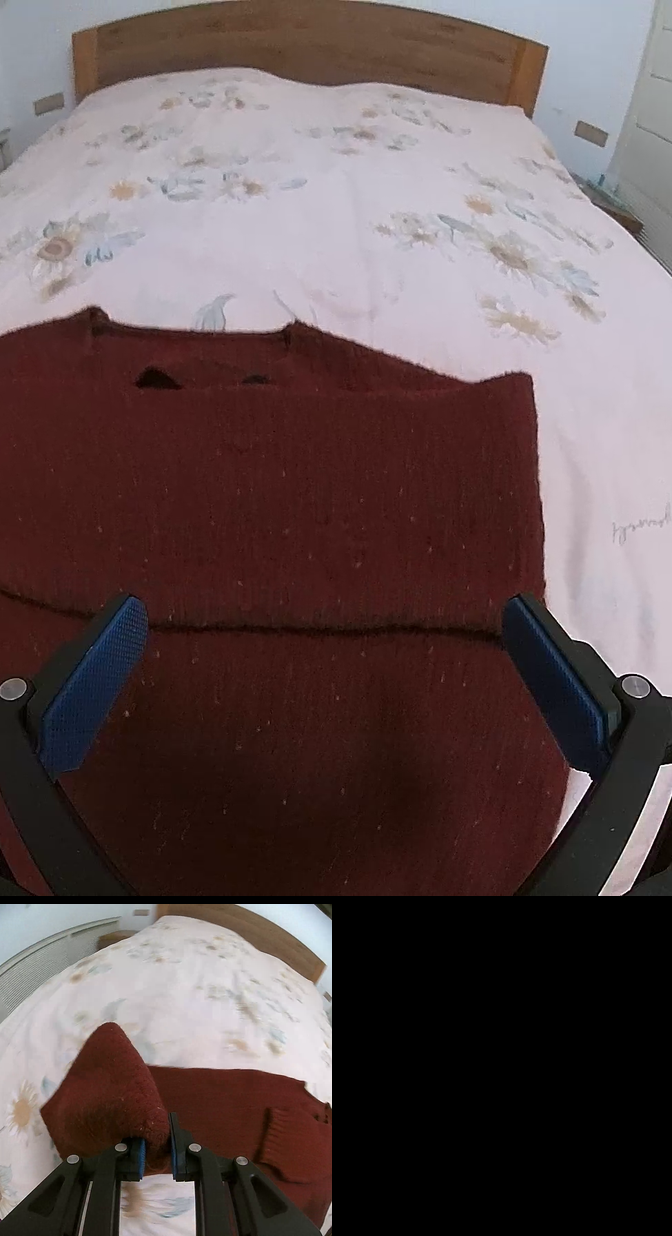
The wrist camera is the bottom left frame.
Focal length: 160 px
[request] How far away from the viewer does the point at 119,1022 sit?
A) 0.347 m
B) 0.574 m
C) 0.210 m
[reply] A)
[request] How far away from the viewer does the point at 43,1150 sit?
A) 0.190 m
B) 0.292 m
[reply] A)
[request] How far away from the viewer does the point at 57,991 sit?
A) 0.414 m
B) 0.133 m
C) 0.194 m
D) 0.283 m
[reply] A)
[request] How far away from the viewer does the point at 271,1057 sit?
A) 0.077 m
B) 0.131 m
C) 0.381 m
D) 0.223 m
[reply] C)
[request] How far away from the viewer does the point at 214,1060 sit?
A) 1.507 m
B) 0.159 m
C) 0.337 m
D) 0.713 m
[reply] C)
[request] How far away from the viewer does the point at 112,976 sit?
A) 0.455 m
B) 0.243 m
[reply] A)
